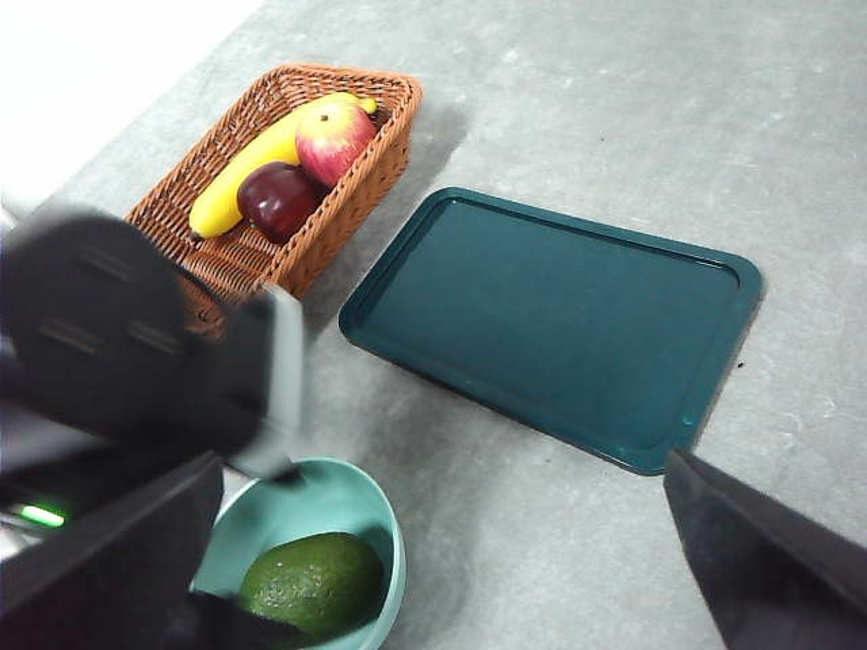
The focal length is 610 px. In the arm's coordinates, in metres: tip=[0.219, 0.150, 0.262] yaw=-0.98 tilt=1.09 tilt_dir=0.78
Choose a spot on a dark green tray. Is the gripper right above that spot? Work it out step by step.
Dark green tray: pixel (556, 327)
Going straight down, the gripper lands: below the picture
Gap right in the picture ~ 0.004 m
Gap up in the picture ~ 0.207 m
Picture right, in the arm's axes = (cos(yaw), sin(yaw)) = (cos(-0.98), sin(-0.98)) = (0.557, -0.830)
Picture up, in the arm's axes = (-sin(yaw), cos(yaw)) = (0.830, 0.557)
Move = gap right * picture right + gap up * picture up = 0.004 * (0.557, -0.830) + 0.207 * (0.830, 0.557) = (0.174, 0.112) m
Target = tip + move = (0.219, 0.150) + (0.174, 0.112) = (0.393, 0.262) m
Distance to move = sqrt(0.174**2 + 0.112**2) = 0.207 m
Lined up (within 0.02 m)? 0.207 >= 0.02, so no
